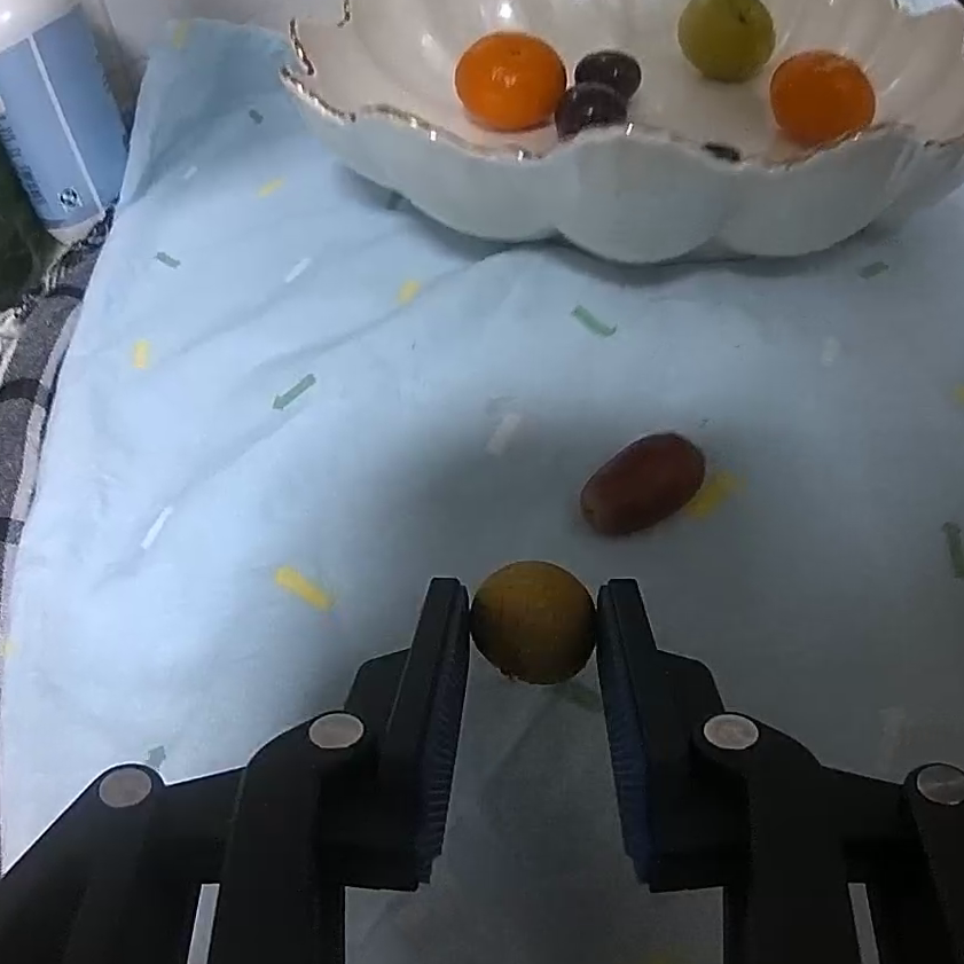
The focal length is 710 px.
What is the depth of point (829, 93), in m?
0.241
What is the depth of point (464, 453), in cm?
17.6
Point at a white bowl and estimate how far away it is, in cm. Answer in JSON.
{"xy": [644, 191], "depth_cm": 16.0}
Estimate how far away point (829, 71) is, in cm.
24.0
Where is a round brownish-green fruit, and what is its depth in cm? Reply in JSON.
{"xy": [727, 26], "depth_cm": 28.3}
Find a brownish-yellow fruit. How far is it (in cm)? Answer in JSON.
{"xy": [530, 611], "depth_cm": 11.4}
